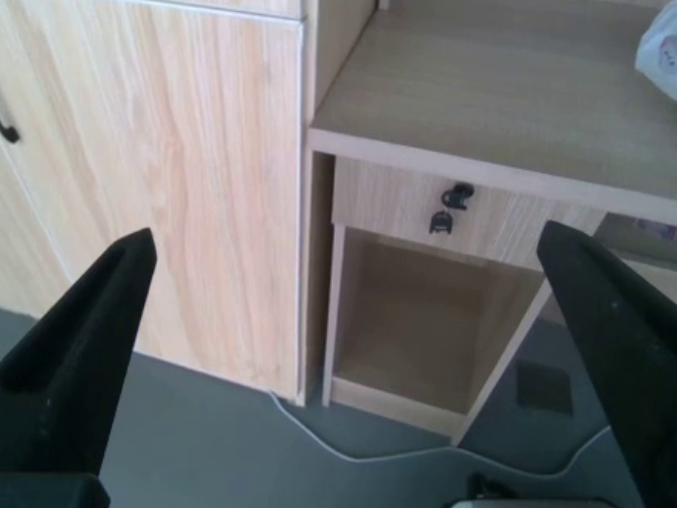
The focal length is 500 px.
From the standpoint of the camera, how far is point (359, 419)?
1.075m

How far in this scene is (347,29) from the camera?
1.997ft

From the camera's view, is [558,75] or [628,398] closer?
[628,398]

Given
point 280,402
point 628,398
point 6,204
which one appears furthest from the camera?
point 280,402

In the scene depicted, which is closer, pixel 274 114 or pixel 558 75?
pixel 274 114

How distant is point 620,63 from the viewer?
67.9cm

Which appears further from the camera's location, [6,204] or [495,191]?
[6,204]

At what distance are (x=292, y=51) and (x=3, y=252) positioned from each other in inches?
29.54

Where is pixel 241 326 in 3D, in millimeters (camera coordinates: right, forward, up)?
(-170, 864, -127)

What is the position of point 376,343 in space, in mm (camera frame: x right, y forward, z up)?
(76, 1053, -187)

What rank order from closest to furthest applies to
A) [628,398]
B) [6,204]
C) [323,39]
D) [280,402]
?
[628,398] → [323,39] → [6,204] → [280,402]

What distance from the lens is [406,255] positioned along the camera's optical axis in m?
1.201

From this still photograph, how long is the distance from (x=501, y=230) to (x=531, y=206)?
4.7cm

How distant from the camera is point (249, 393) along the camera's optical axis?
3.596 feet

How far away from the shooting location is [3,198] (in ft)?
2.535

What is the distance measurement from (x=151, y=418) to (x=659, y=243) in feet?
3.154

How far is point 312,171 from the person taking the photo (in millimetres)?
587

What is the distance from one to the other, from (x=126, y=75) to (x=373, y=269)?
0.740 metres

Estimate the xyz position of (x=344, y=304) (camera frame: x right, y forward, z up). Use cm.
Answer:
(0.8, 88.1, -9.0)

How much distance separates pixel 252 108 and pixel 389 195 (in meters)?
0.184

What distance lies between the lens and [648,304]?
0.334 ft

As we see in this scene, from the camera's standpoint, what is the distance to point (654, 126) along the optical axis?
1.923 feet

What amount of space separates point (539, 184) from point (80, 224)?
65.6 centimetres
